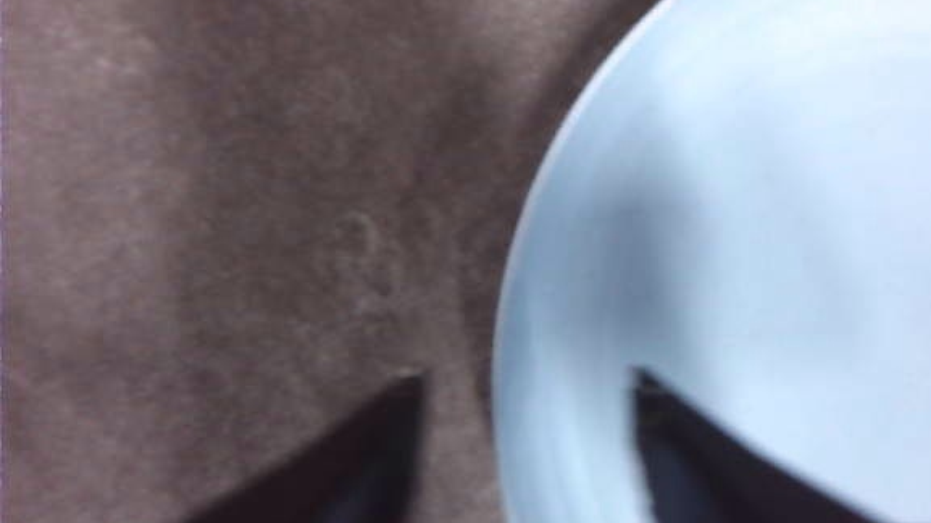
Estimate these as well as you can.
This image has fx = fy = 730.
To face the plate at pixel column 776, row 212 head-on, the hand should translate 5.6 centimetres to the right and 2.1 centimetres up.
In the pointing direction, the distance still to close between the jaws and the plate at pixel column 776, row 212 is 4.3 centimetres.
